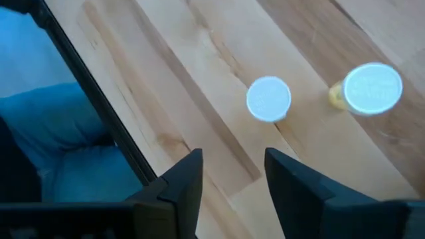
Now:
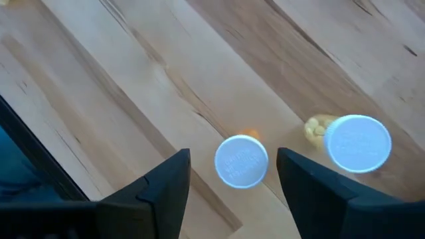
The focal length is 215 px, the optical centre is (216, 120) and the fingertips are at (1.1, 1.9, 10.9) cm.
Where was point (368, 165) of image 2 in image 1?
[379, 106]
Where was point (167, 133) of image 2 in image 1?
[205, 89]
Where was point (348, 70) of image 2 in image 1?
[378, 41]
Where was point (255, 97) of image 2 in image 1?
[286, 61]
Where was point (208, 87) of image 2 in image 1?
[245, 50]
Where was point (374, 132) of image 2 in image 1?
[387, 78]
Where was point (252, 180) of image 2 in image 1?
[276, 113]
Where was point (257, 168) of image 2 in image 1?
[282, 102]
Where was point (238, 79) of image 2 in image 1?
[272, 45]
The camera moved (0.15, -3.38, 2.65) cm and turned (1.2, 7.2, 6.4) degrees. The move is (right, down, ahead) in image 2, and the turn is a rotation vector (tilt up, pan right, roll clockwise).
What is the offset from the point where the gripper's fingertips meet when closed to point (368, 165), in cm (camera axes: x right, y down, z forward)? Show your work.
Match in image 1: (379, 106)
Lens distortion: small
Corrected for the turn = (379, 106) rotated by (-1.2, -7.2, -6.4) degrees = (338, 96)
Parallax in y = 96 − 165 = -69 px
Pixels from centre = 96 − 120 = -24 px
Depth = (focal length × move down − pixels from centre × move ahead) / parallax = (215 × (-3.38) − (-24) × 2.65) / (-69) = (-726.7 − (-63.6)) / (-69) = -663.1 / (-69) = 9.6 cm
Right of the camera = (x − centre x) × depth / focal length = (368 − 216) × 9.6 / 215 = 6.8 cm
Down from the camera = (y − centre y) × depth / focal length = (165 − 120) × 9.6 / 215 = 2.0 cm
Offset = (right, down, depth) − fingertips = (6.8, 2.0, 9.6) − (1.1, 1.9, 10.9) = (5.7, 0.1, -1.3) cm
Is that point where the fingertips would close? no
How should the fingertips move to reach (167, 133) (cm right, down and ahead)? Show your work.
Match in image 1: (205, 89)
Lens distortion: small
Corrected for the turn = (205, 89) rotated by (-1.2, -7.2, -6.4) degrees = (175, 96)
Parallax in y = 96 − 133 = -37 px
Pixels from centre = 96 − 120 = -24 px
Depth = (focal length × move down − pixels from centre × move ahead) / parallax = (215 × (-3.38) − (-24) × 2.65) / (-37) = (-726.7 − (-63.6)) / (-37) = -663.1 / (-37) = 17.9 cm
Right of the camera = (x − centre x) × depth / focal length = (167 − 216) × 17.9 / 215 = -4.1 cm
Down from the camera = (y − centre y) × depth / focal length = (133 − 120) × 17.9 / 215 = 1.1 cm
Offset = (right, down, depth) − fingertips = (-4.1, 1.1, 17.9) − (1.1, 1.9, 10.9) = (-5.2, -0.8, 7.0) cm
Is that point where the fingertips would close? no
